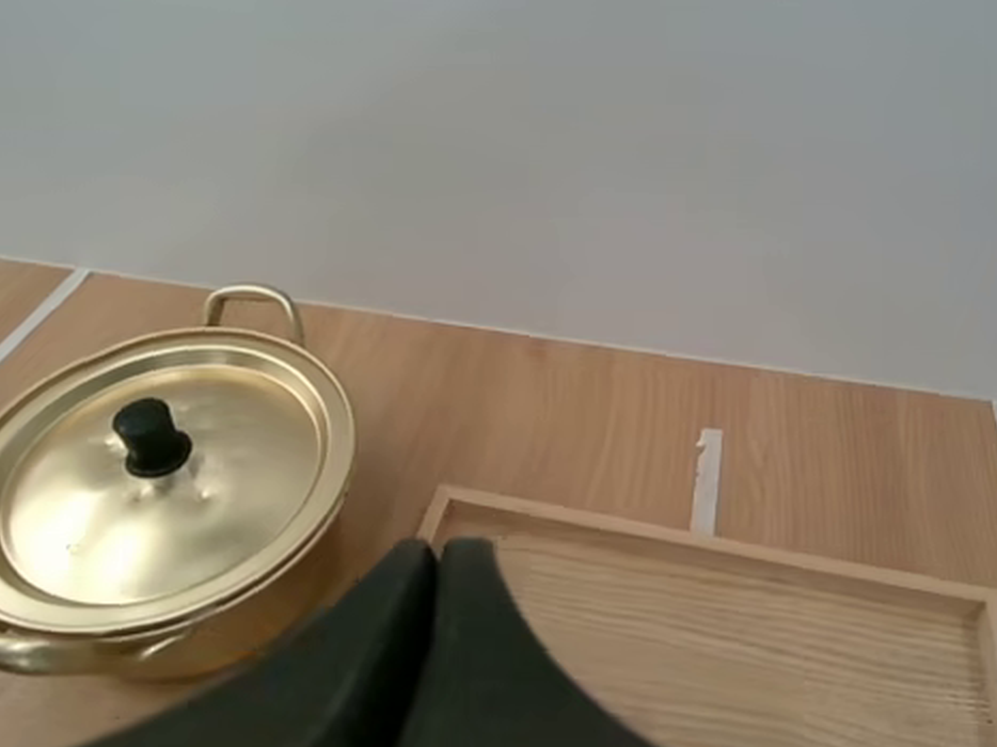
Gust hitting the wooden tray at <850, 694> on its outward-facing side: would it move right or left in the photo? Left.
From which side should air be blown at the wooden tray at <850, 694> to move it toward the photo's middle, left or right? Right.
